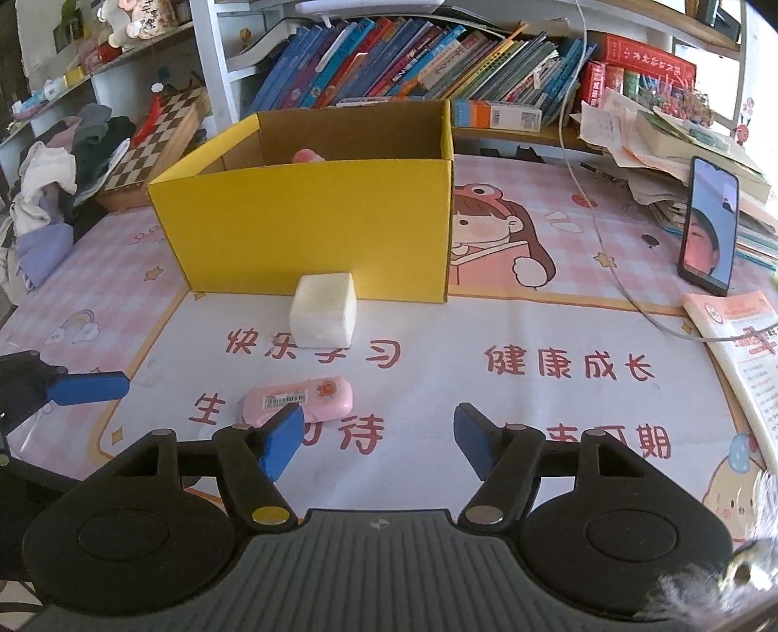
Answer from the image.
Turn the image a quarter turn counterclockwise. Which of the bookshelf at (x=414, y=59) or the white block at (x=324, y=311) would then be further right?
the white block

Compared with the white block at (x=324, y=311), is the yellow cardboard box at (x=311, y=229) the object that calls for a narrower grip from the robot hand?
no

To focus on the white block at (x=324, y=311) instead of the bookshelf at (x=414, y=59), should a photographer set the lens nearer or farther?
nearer

